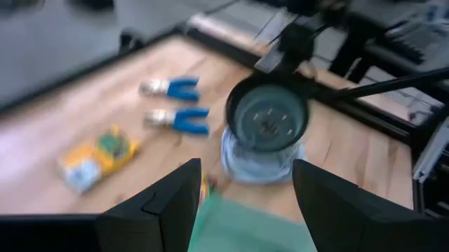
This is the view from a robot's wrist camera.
Along the gripper's pointing direction, how far is the fingertip plane from the translucent green tray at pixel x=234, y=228? A rough figure will do. Approx. 181 mm.
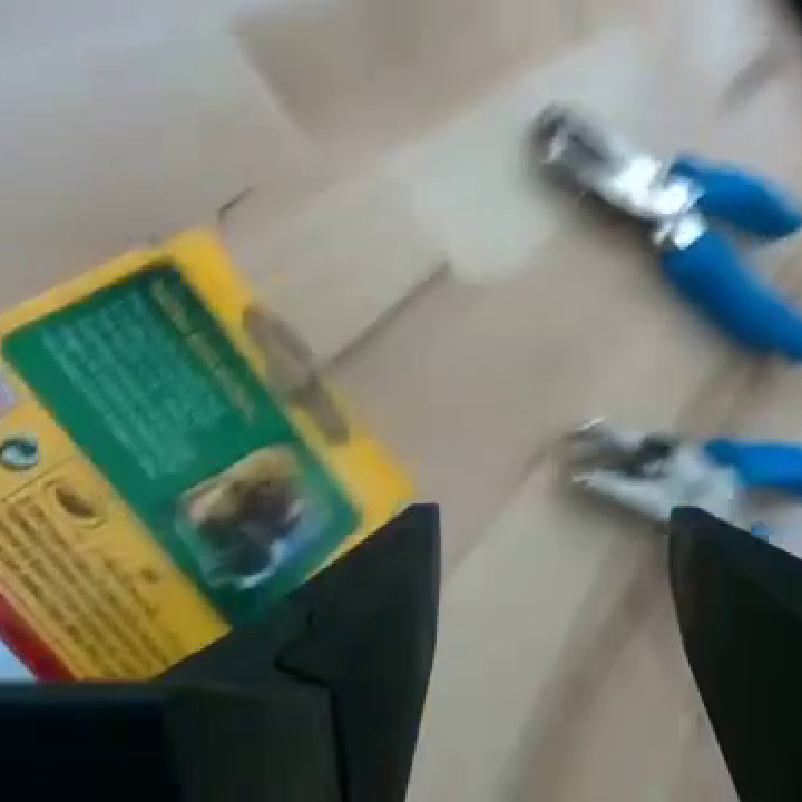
Along the gripper's pointing direction, how far is the fingertip plane from the pliers at pixel x=685, y=190? A rough figure will do. Approx. 160 mm.
